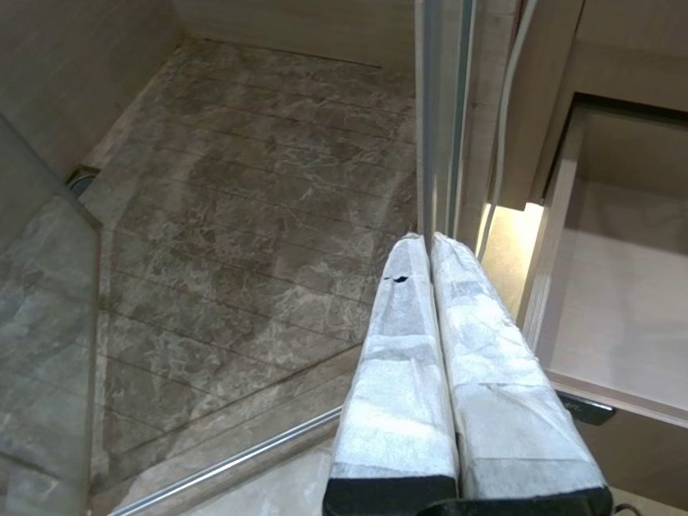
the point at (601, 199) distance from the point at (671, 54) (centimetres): 22.5
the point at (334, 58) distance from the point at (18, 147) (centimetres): 68.3
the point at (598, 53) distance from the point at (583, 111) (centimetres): 9.5
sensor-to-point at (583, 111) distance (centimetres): 60.0
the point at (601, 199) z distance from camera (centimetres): 67.3
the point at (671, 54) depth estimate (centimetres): 48.4
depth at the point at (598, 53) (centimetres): 51.5
